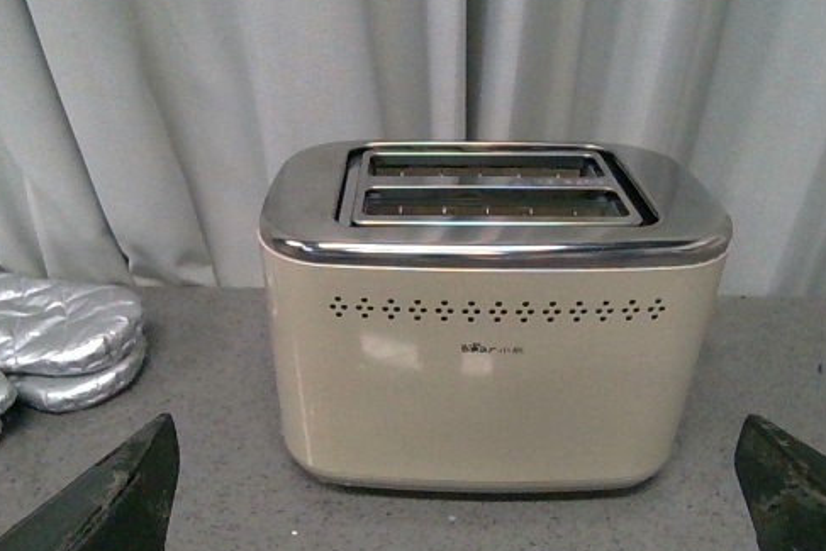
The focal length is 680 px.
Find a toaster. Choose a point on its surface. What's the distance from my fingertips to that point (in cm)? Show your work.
Where the fingertips would meet: pixel (440, 432), depth ≈ 10.0 cm
Toaster: pixel (491, 307), depth ≈ 33.1 cm
Ahead = object depth − fingertip depth = 33.1 − 10.0 = 23.1 cm
Right of the fingertips ≈ 4.3 cm
Down from the fingertips ≈ -1.0 cm
Straight-line distance = √(ahead² + right² + down²) = √(23.1² + 4.3² + (-1.0)²) = 23.5 cm
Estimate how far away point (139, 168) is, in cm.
55.6
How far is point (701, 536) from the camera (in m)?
0.392
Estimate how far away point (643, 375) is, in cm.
35.6
